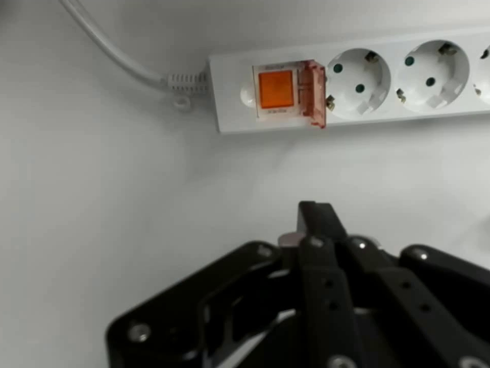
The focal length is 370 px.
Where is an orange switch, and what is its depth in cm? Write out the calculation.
Pixel: (275, 81)
Endpoints: (275, 71), (277, 107)
Size in the image = √((277 - 275)² + (107 - 71)²) = 36 px
True size ≈ 2.2 cm
Depth = focal length × true size / size in the image = 370 × 2.2 / 36 = 22.6 cm
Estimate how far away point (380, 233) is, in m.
0.312
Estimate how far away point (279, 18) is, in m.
0.242
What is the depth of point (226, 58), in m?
0.226
